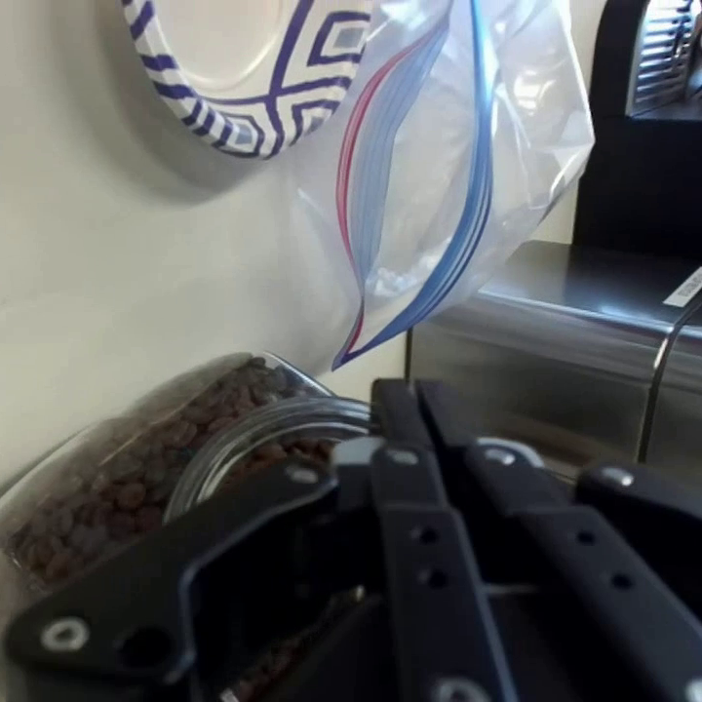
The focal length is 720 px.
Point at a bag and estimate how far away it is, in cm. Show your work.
Position in the image: (438, 167)
Edge pixels: (295, 196), (593, 137)
Apparent size = sqrt((593 - 295)^2 + (196 - 137)^2) = 304 px
Real size: about 16.3 cm
Distance from the camera = focal length * real size / apparent size = 720 * 16.3 / 304 = 38.6 cm
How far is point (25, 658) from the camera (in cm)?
8.0
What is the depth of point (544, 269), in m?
0.561
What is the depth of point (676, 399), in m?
0.417
